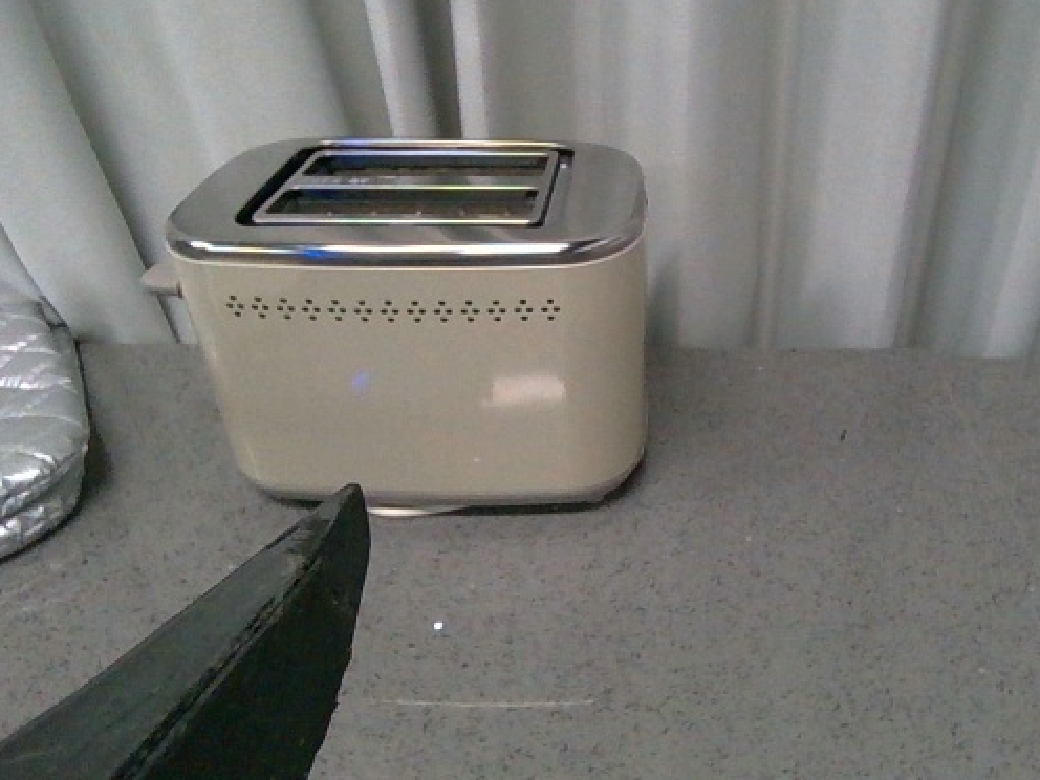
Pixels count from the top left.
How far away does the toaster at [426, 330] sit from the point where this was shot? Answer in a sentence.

Looking through the camera, the toaster at [426, 330] is about 41.8 cm away.

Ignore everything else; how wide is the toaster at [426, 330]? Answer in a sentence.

The physical width of the toaster at [426, 330] comes out to 23.5 cm.

